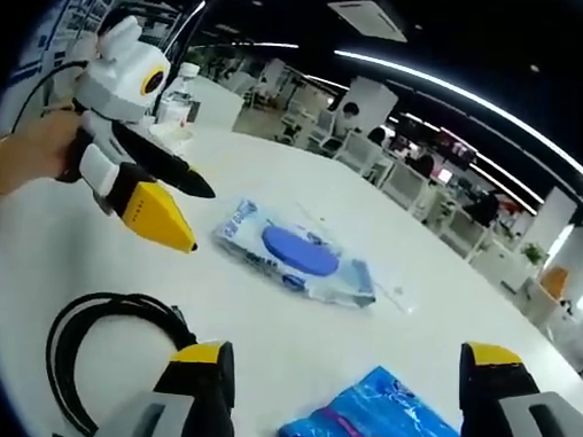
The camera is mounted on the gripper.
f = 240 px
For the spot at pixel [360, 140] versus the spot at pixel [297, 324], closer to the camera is the spot at pixel [297, 324].
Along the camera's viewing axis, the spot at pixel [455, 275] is 0.55 meters out.
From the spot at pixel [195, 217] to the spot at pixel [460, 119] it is 5.65 meters.
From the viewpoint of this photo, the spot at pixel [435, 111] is 4.27 meters away.
